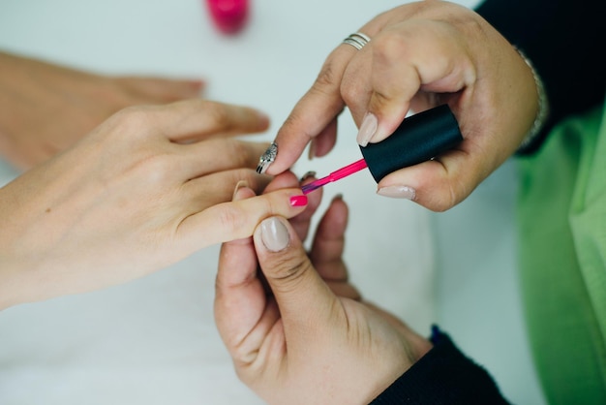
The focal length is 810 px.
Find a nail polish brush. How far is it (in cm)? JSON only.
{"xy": [404, 145], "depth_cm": 31.4}
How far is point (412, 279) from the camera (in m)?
0.436
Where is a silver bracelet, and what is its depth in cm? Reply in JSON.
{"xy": [541, 106], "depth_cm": 40.3}
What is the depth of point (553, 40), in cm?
41.5
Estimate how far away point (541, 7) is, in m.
0.416
